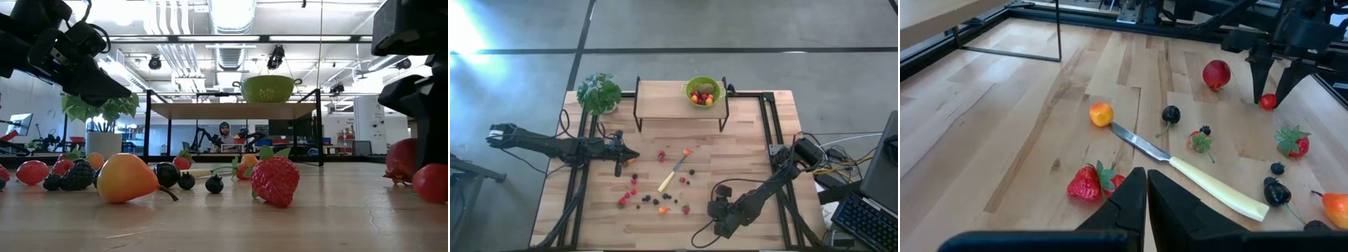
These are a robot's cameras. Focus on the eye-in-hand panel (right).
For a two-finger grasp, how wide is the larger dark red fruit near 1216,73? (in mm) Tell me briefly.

Maybe 48mm.

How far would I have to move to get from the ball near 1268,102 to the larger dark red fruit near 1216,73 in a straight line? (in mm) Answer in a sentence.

I get 95mm.

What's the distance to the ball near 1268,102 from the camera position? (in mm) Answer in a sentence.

I'd estimate 402mm.

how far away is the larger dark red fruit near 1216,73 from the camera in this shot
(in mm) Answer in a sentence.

It's about 427mm away.

